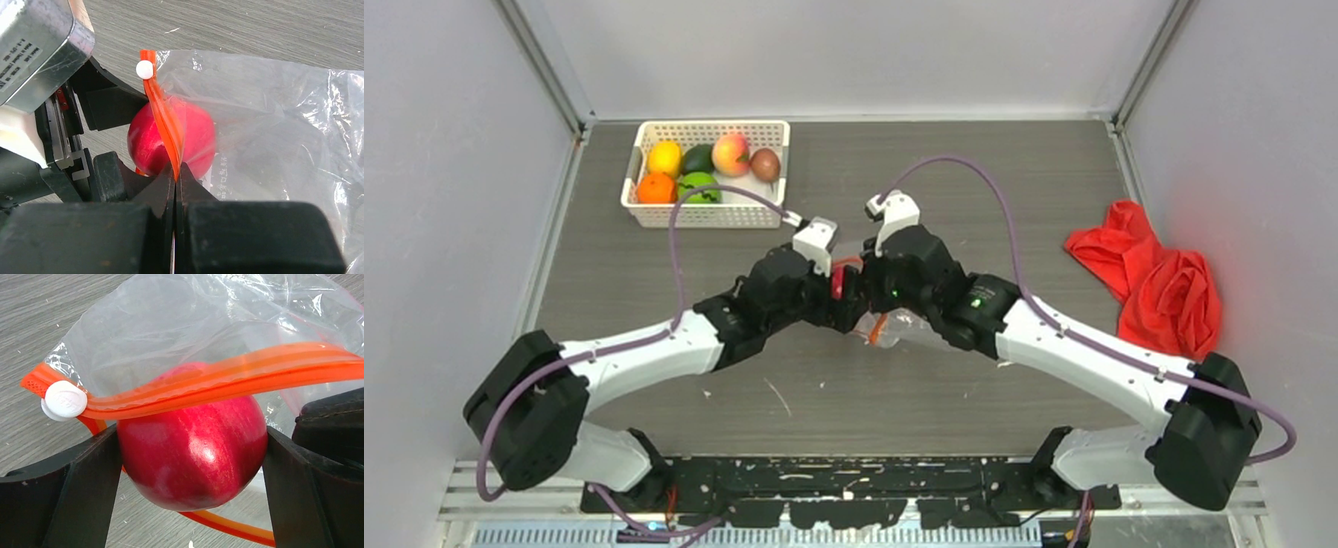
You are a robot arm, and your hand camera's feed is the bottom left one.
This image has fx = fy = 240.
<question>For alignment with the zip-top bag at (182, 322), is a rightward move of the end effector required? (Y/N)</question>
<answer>N</answer>
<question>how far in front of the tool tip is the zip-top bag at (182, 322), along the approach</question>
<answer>Roughly 0.156 m ahead of the tips.</answer>
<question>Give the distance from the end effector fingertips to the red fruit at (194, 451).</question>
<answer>0.054 m away.</answer>
